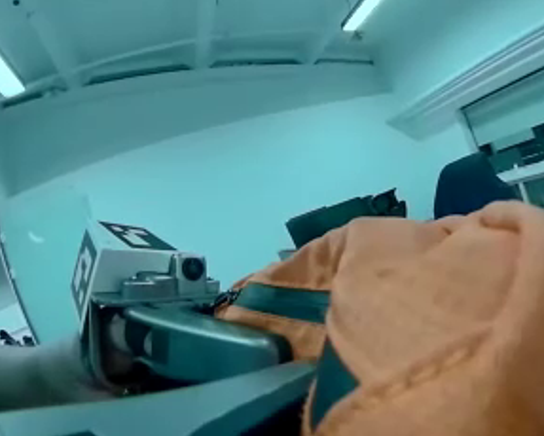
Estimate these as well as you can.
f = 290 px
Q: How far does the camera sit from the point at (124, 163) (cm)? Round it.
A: 292 cm
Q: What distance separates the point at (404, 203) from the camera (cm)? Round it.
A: 227 cm
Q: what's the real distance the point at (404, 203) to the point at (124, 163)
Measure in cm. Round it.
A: 275 cm
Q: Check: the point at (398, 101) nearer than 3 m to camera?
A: no
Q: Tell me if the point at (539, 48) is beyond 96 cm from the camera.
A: yes
